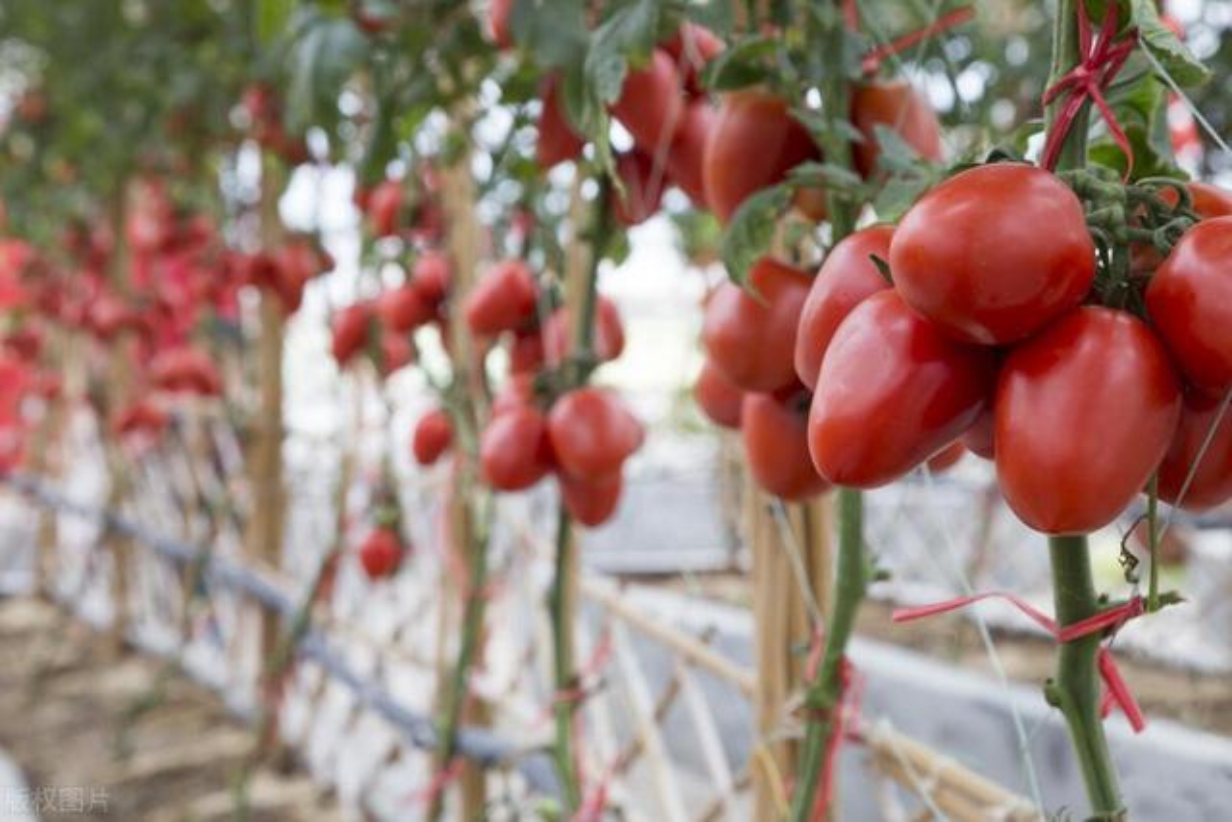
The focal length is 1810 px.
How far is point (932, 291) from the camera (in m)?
0.54
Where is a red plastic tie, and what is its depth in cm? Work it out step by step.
Location: (1063, 636)
Opposite edges: (896, 609), (1144, 715)
Apparent size = √((1144 − 896)² + (715 − 609)²) = 270 px
Physical size ≈ 8.7 cm
Depth = focal length × physical size / apparent size = 1810 × 8.7 / 270 = 58.3 cm
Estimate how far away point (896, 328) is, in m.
0.56
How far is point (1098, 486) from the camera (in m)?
0.54
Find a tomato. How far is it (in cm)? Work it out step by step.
Location: (1082, 420)
Opposite edges: (1042, 530), (1123, 312)
Apparent size = √((1123 − 1042)² + (530 − 312)²) = 233 px
Physical size ≈ 6.9 cm
Depth = focal length × physical size / apparent size = 1810 × 6.9 / 233 = 53.6 cm
